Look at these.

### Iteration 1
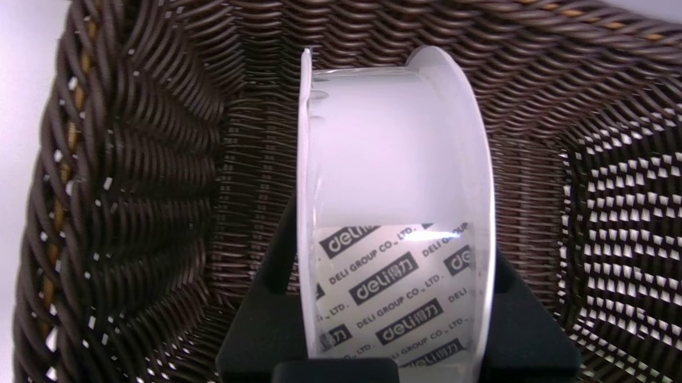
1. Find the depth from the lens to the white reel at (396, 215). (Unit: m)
Roughly 0.070 m.

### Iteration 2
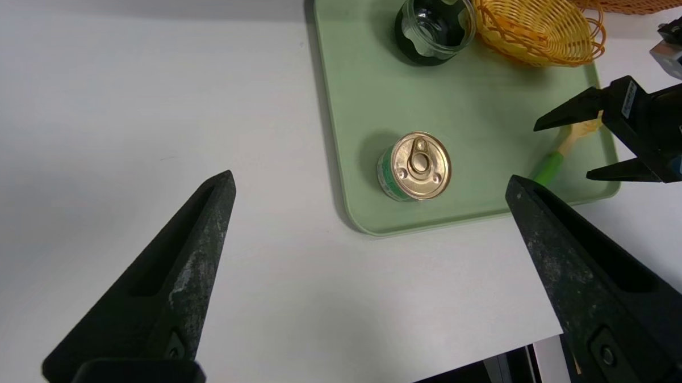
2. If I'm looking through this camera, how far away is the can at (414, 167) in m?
Roughly 0.341 m.
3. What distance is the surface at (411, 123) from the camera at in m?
Roughly 0.389 m.

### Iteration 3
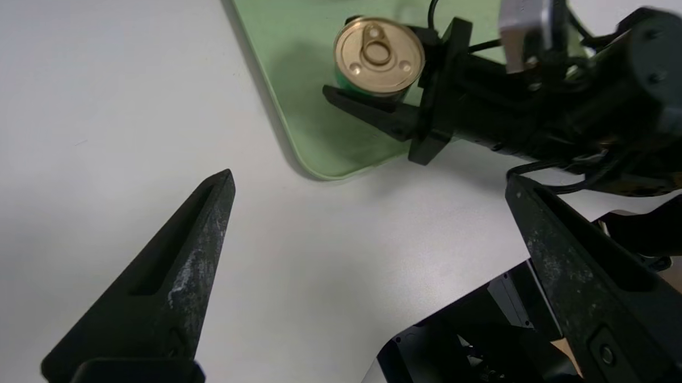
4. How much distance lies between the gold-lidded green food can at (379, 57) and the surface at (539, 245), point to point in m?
Roughly 0.204 m.
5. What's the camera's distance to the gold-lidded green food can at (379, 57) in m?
Roughly 0.271 m.
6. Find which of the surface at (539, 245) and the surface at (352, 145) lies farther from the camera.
The surface at (352, 145).
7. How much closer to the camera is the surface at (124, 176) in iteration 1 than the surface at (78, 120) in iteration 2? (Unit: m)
0.162 m.
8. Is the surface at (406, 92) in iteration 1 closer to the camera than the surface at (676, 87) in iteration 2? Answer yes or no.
Yes.
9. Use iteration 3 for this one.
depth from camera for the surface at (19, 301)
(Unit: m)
Roughly 0.243 m.
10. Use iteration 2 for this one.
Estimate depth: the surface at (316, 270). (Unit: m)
Roughly 0.333 m.
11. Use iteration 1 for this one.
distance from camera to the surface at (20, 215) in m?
Roughly 0.198 m.
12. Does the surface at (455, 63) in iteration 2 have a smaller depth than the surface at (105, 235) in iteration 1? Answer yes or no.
No.
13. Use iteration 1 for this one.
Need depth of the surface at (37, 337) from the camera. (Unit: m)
Roughly 0.105 m.
